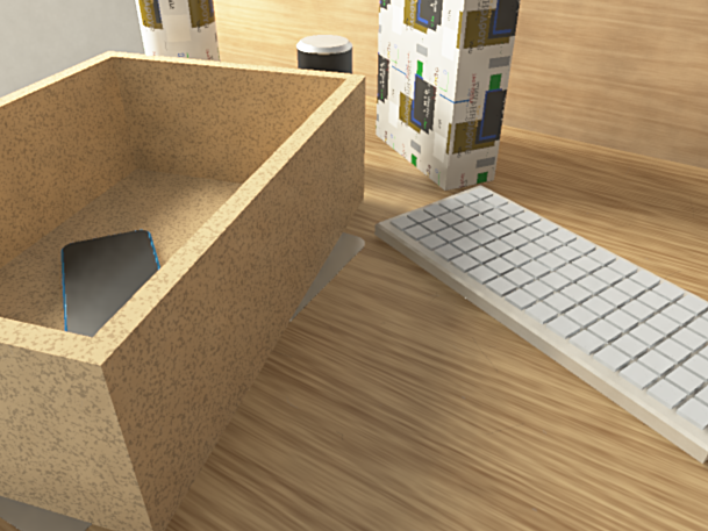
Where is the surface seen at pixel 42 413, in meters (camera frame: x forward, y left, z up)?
(0.264, 0.135, -0.064)

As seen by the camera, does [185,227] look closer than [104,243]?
No

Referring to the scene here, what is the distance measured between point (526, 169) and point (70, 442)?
0.53 m

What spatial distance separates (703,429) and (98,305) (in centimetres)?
39.6

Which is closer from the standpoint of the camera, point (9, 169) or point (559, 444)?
point (559, 444)

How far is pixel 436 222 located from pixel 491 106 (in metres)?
0.14

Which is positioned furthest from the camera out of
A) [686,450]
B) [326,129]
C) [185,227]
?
[185,227]

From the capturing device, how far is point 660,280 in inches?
18.21

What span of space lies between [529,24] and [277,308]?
51.1cm

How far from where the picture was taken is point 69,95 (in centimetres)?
53.5

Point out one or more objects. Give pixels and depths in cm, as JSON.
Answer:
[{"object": "keyboard", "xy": [580, 309], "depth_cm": 42.8}]

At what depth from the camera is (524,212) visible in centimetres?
54.4

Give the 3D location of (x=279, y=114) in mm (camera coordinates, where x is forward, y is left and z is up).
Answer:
(564, 69, 140)

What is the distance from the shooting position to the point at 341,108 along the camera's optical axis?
0.48 meters

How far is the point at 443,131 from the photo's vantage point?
590mm

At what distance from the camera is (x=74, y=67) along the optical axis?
549 millimetres

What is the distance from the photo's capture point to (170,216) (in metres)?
0.56

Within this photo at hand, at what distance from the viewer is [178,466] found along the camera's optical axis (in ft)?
1.01
